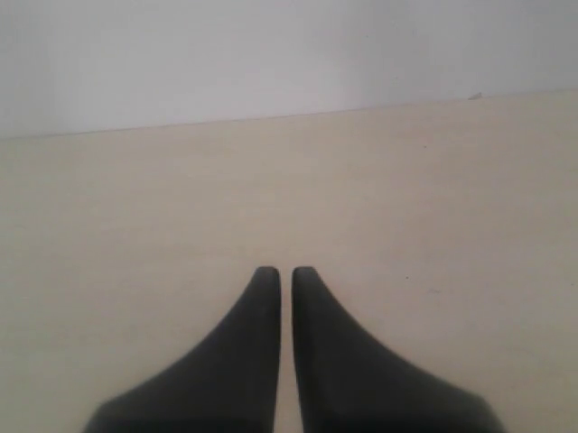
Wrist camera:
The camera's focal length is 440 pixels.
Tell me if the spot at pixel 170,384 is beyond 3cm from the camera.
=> Yes.
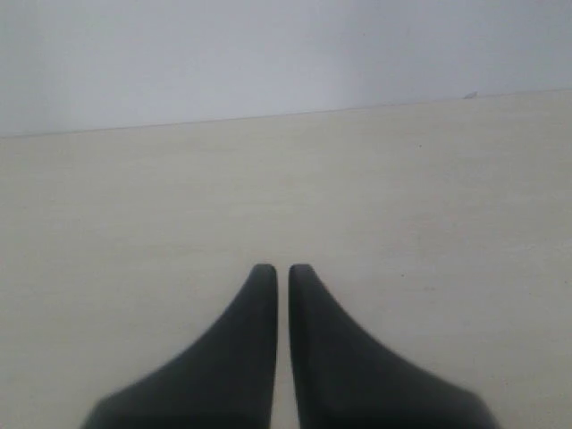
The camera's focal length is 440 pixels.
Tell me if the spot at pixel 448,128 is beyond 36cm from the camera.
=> Yes.
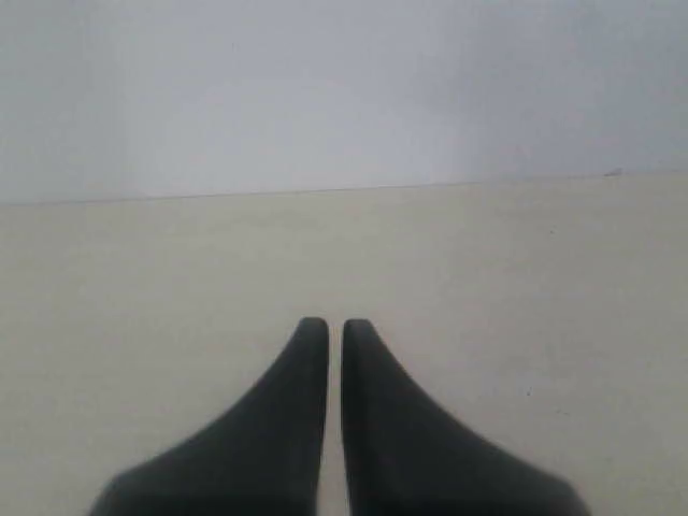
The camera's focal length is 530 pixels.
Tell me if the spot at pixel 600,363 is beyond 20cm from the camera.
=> Yes.
